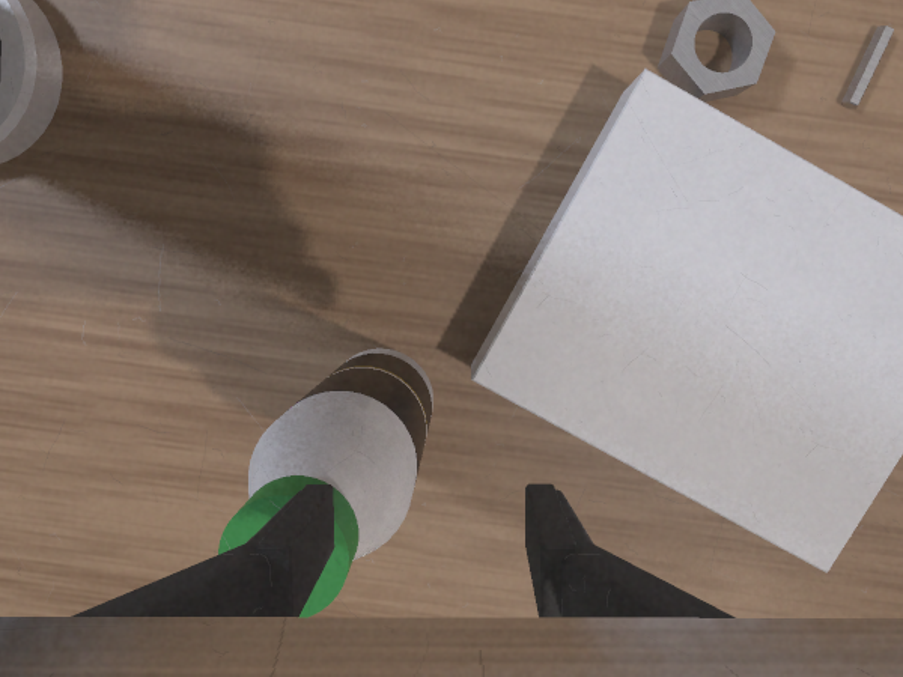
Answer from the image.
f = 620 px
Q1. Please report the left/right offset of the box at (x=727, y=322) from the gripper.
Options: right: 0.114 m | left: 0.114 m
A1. right: 0.114 m

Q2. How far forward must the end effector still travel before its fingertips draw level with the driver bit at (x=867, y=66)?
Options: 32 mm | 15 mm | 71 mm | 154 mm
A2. 154 mm

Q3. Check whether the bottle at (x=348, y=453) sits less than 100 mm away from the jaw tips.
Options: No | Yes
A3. Yes

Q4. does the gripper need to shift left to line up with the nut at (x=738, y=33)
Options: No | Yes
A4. No

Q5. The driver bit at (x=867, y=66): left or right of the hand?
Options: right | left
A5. right

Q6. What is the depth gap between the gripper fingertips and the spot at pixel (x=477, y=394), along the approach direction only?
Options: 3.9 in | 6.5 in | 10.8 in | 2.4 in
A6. 6.5 in

